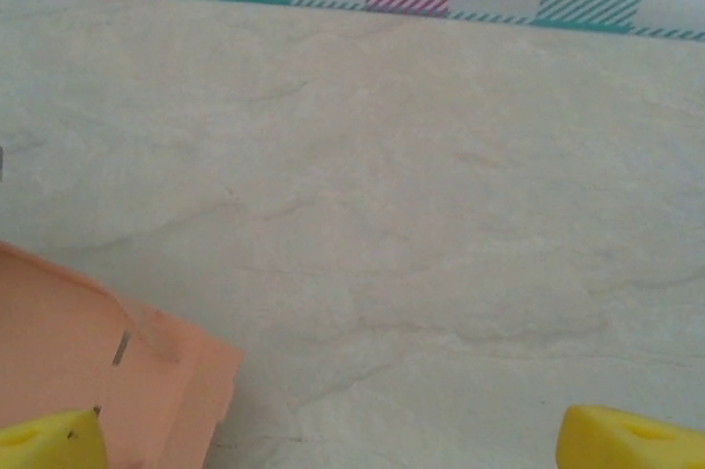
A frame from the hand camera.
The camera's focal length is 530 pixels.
### find the forward offset of the salmon-orange thin-card paper box at column 12, row 341 from the fingertips along the tool axis
A. 1.6 inches
B. 3.4 inches
C. 7.2 inches
C

### Tell me which way, left or right, the TCP should go for the salmon-orange thin-card paper box at column 12, row 341.
A. right
B. left
B

